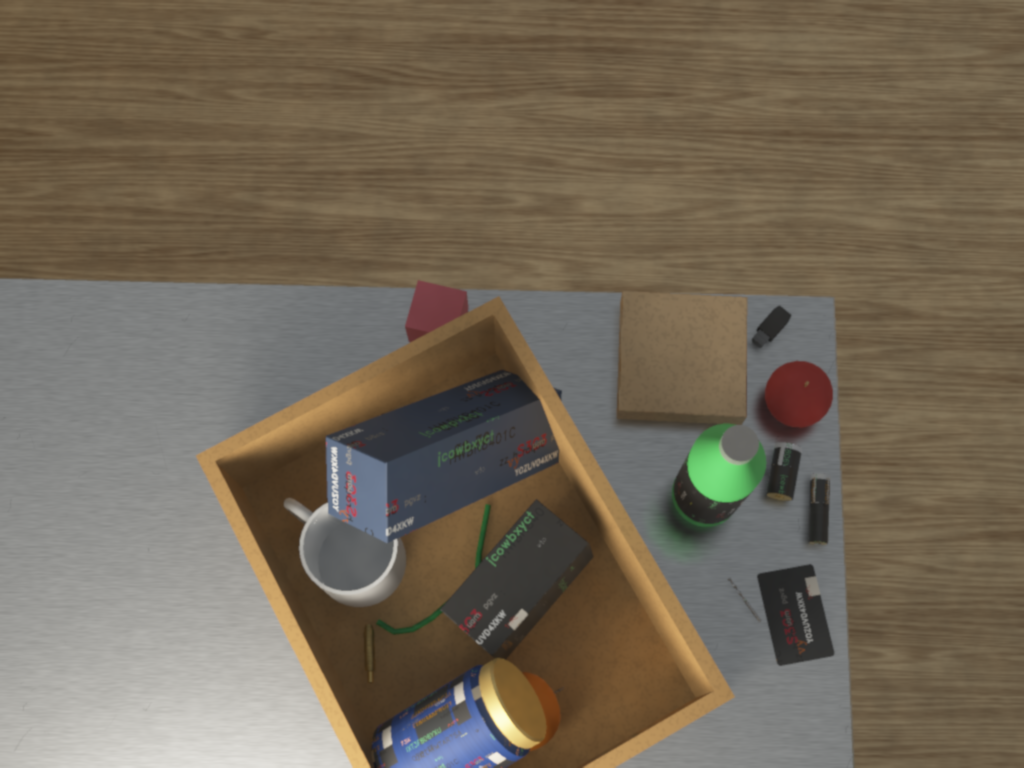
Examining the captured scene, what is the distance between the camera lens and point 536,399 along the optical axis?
1177 mm

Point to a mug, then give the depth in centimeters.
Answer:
[347, 558], 123.5 centimeters

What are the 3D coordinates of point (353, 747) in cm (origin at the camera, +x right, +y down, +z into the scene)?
(-12.9, 29.6, 107.9)

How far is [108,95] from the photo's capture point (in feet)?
7.377

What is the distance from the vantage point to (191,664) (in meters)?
1.216

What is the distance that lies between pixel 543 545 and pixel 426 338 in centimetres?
20.9

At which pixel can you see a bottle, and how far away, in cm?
[718, 474], 109.3 cm

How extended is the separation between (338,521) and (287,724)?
7.40 inches

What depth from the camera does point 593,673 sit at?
1209 mm

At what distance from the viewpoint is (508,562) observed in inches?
45.65

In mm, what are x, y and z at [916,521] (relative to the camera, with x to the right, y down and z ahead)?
(622, 212, 2041)

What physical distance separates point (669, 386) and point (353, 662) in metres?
0.390

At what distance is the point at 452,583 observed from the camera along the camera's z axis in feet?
4.043

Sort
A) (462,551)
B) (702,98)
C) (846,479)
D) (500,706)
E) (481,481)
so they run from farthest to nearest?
(702,98), (846,479), (462,551), (481,481), (500,706)

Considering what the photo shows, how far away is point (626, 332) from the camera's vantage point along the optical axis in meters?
1.270

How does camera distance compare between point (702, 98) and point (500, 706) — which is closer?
point (500, 706)

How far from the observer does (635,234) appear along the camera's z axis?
217.4 centimetres

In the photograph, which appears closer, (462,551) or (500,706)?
(500,706)

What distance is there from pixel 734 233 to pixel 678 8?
1.393 ft
